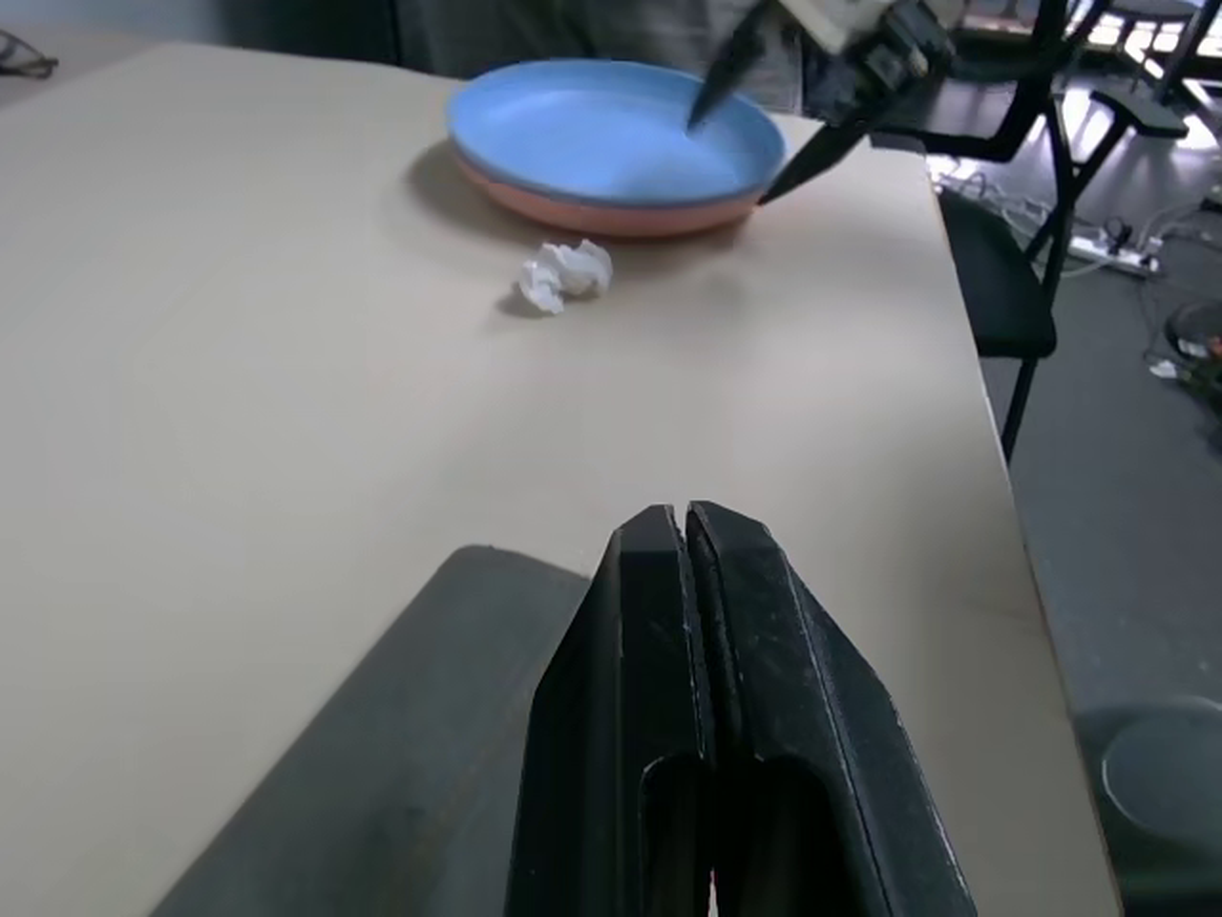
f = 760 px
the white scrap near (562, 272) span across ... 23 mm.
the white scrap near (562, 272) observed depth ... 335 mm.
